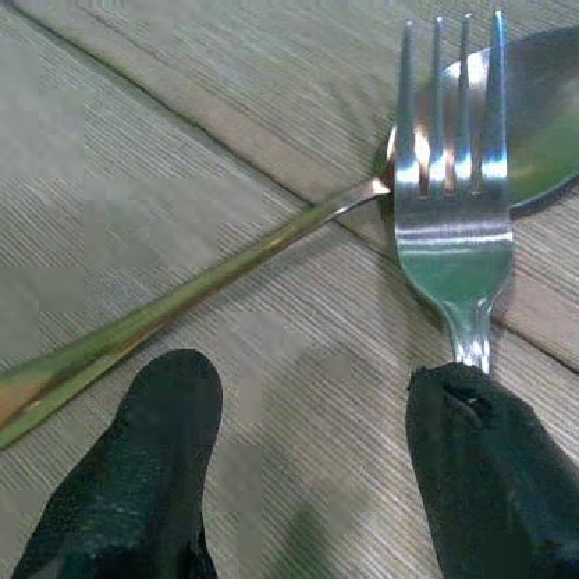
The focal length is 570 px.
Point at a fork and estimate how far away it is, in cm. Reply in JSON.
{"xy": [451, 198], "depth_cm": 14.3}
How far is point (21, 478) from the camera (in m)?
0.15
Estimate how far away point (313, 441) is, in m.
0.14
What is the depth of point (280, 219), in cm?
15.8
